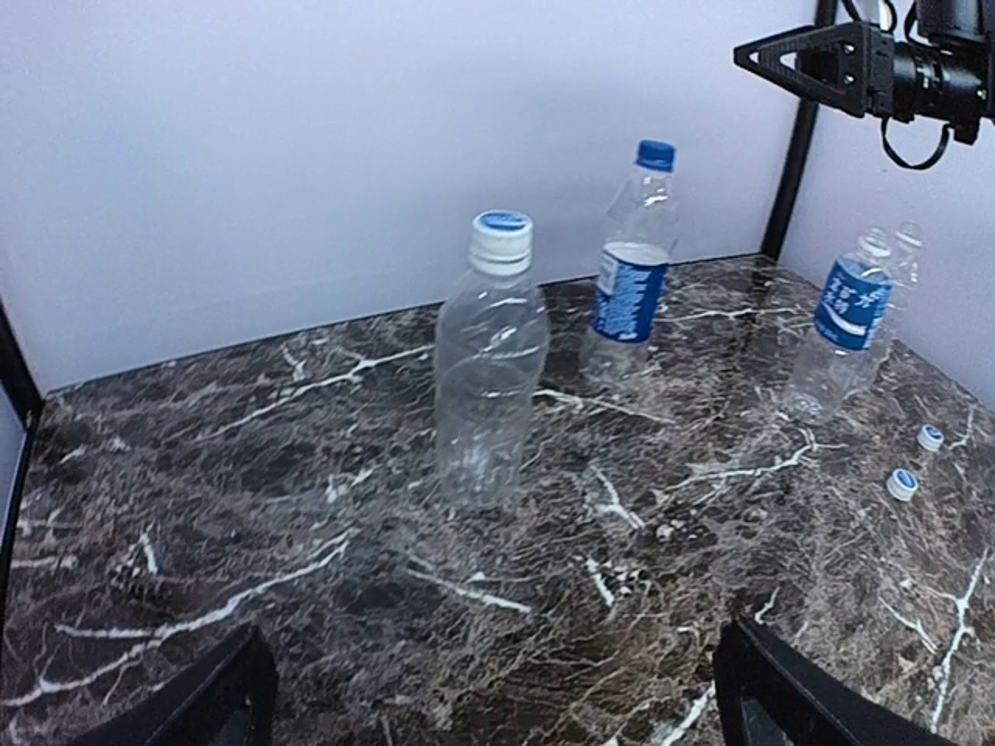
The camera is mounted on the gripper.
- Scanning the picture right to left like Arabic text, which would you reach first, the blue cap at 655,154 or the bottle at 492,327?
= the blue cap
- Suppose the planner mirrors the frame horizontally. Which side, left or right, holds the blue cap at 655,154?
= left
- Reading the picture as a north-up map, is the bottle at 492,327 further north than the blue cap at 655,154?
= no
